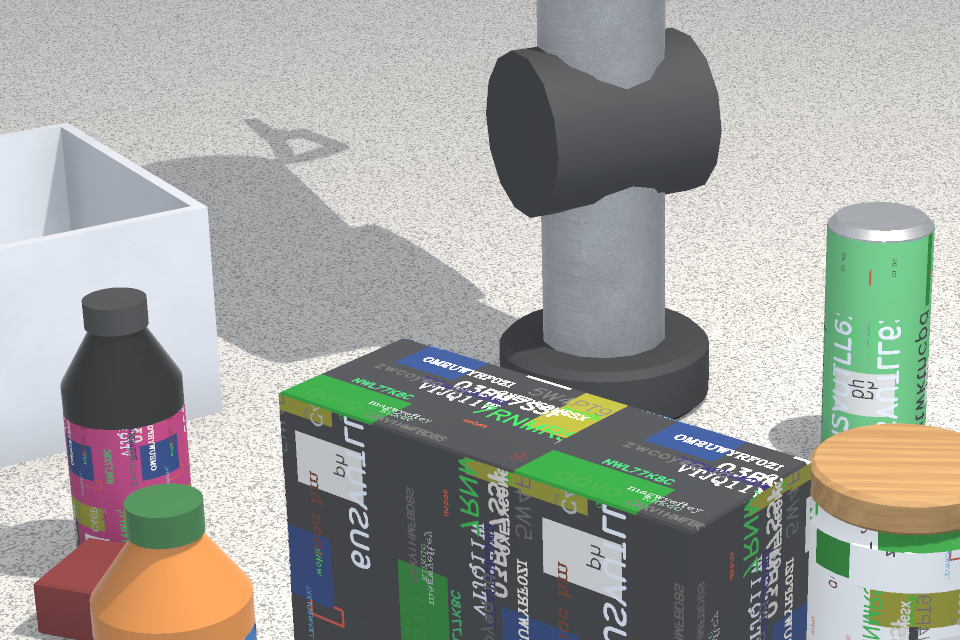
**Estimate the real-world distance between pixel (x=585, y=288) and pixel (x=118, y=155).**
0.29m

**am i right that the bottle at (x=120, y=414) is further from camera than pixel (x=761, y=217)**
No

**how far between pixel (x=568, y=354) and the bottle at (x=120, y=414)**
0.29m

